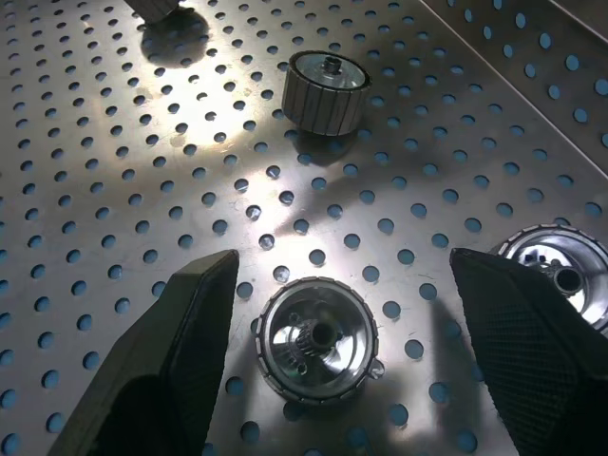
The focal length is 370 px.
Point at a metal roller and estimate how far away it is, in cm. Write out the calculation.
Position in the image: (326, 90)
Edges: (285, 81), (363, 105)
Span in pixels = √((363 − 285)² + (105 − 81)²) = 82 px
Real span ≈ 3.3 cm
Depth = focal length × real span / span in pixels = 370 × 3.3 / 82 = 14.9 cm
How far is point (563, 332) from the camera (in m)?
0.06
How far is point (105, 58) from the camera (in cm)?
20.3
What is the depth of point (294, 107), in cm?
15.5
